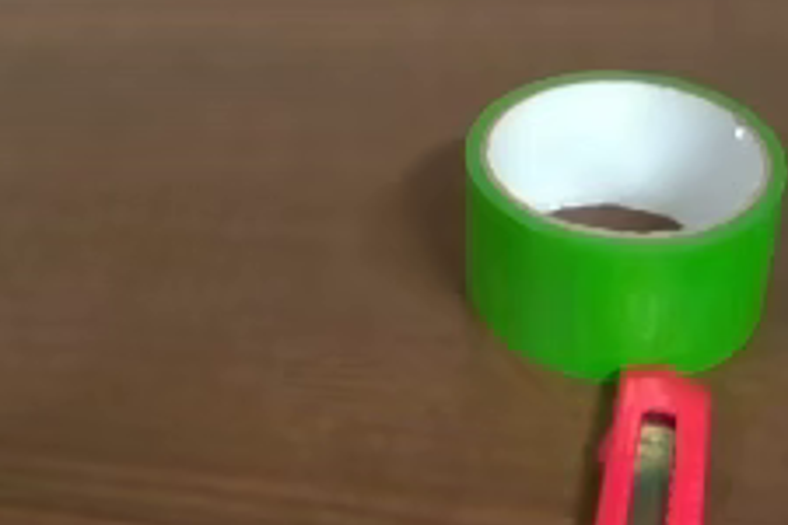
In the real world, how wide is the tape roll at x=607, y=299? No need to be exact.
82mm

I want to know how far the tape roll at x=607, y=299 is from the camera. No need to be exact.
307mm

